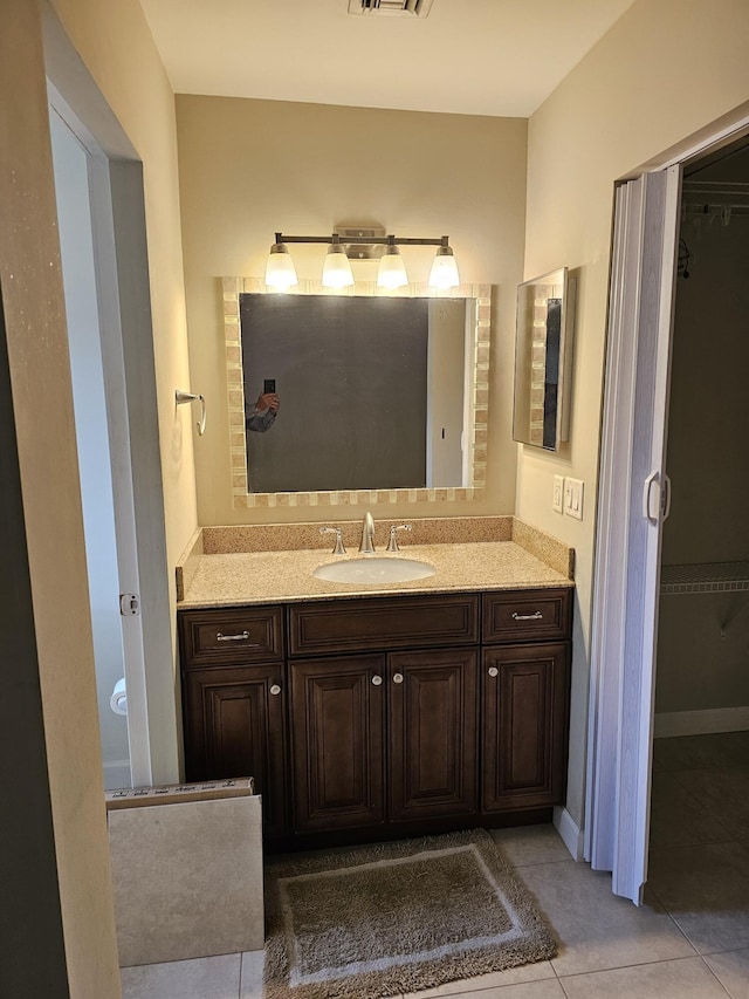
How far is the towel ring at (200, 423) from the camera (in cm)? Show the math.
Edge pixels: (174, 391), (205, 429)
Actual size ≈ 15.6 cm
Apparent size = √((205 - 174)² + (429 - 391)²) = 49 px
Focal length ≈ 670 px
Depth = focal length · actual size / apparent size = 670 · 15.6 / 49 = 213.3 cm
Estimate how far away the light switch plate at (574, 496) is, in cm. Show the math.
Edge pixels: (574, 479), (572, 518)
Actual size ≈ 12.5 cm
Apparent size = √((574 - 572)² + (518 - 479)²) = 39 px
Depth = focal length · actual size / apparent size = 670 · 12.5 / 39 = 214.7 cm
